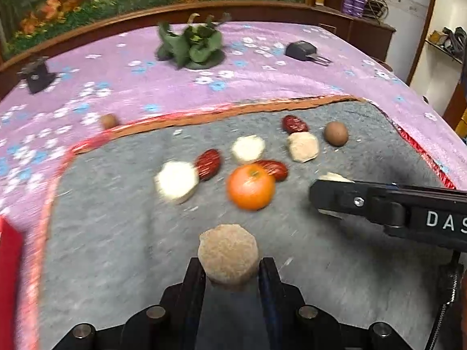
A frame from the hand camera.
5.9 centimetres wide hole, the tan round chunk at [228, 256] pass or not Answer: yes
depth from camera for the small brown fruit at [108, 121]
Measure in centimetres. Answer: I'd say 23.9 centimetres.
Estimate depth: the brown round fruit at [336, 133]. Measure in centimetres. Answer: It's roughly 21.8 centimetres from the lens.
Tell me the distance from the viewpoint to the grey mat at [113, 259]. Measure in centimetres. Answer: Depth: 15.6 centimetres.
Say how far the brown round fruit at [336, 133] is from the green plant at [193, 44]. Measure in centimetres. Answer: roughly 28.3 centimetres
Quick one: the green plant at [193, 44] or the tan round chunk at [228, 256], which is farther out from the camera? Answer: That's the green plant.
